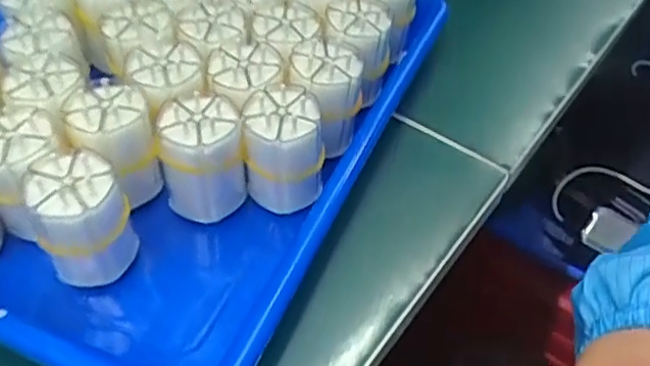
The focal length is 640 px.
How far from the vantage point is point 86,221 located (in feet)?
0.884

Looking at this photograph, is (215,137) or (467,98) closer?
(215,137)

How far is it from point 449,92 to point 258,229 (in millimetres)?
181

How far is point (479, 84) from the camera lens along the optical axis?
0.428 meters

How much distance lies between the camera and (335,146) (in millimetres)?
349

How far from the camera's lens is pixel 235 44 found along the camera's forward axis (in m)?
0.339

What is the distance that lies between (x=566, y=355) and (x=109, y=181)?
0.534m

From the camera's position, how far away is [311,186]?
335mm

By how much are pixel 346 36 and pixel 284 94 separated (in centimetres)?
5.7

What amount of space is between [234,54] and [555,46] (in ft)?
0.656

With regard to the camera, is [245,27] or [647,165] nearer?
[245,27]

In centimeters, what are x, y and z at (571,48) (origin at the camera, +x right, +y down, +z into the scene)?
(16.3, -8.9, 42.4)

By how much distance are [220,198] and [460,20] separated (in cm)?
15.0

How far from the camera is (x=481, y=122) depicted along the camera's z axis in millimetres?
494

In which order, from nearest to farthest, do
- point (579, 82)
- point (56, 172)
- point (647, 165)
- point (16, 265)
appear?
point (56, 172) → point (16, 265) → point (579, 82) → point (647, 165)

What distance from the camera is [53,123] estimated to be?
0.304 metres

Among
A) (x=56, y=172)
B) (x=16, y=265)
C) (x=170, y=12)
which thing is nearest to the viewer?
(x=56, y=172)

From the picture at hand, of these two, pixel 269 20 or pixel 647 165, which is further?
pixel 647 165

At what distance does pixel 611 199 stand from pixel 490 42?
41.6 centimetres

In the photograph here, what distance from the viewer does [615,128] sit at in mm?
694

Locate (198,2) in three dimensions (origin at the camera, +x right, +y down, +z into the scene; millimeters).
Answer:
(-72, -102, 367)

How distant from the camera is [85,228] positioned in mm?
272

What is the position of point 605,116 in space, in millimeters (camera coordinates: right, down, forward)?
(289, -69, 660)
